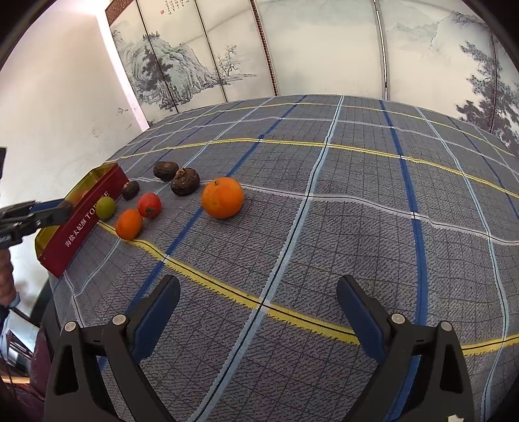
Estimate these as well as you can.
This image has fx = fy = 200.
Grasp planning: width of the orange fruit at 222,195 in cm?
3.9
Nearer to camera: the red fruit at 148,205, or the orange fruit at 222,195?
orange fruit
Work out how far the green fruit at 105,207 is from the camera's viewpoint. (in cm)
24.0
